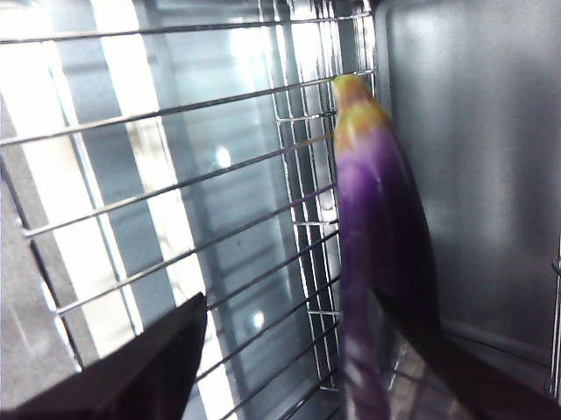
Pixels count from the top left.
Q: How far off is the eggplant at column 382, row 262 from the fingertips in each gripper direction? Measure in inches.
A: Right by 1.1 inches, then up by 0.5 inches, then forward by 0.1 inches
